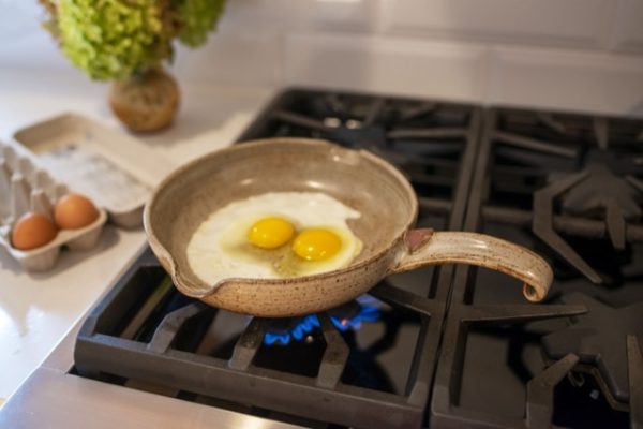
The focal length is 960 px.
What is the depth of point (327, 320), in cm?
84.5
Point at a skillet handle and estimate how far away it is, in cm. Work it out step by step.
Position in the image: (479, 256)
Edge pixels: (406, 241), (552, 274)
Apparent size = √((552 − 406)² + (274 − 241)²) = 150 px
Physical size ≈ 12.7 cm
Depth = focal length × physical size / apparent size = 960 × 12.7 / 150 = 81.3 cm
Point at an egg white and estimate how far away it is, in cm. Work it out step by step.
Position in the image: (257, 263)
Edge pixels: (187, 252), (358, 216)
Apparent size = √((358 − 187)² + (252 − 216)²) = 175 px
Physical size ≈ 17.0 cm
Depth = focal length × physical size / apparent size = 960 × 17.0 / 175 = 93.3 cm
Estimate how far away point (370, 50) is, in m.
1.238
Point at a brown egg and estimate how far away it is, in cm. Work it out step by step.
Position in the image: (32, 231)
Edge pixels: (11, 239), (53, 223)
Apparent size = √((53 − 11)² + (239 − 223)²) = 45 px
Physical size ≈ 4.4 cm
Depth = focal length × physical size / apparent size = 960 × 4.4 / 45 = 93.9 cm
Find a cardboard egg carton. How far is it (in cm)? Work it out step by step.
Position in the image: (96, 164)
Edge pixels: (24, 128), (150, 192)
Apparent size = √((150 − 24)² + (192 − 128)²) = 141 px
Physical size ≈ 16.8 cm
Depth = focal length × physical size / apparent size = 960 × 16.8 / 141 = 114.4 cm
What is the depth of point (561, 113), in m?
1.170
